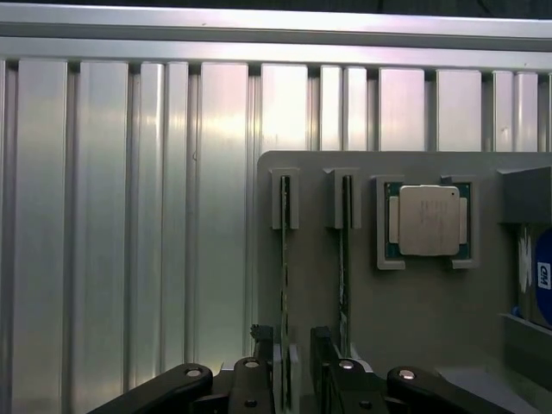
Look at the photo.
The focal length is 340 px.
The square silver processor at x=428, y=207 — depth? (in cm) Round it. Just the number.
21
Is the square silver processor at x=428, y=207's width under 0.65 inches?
no
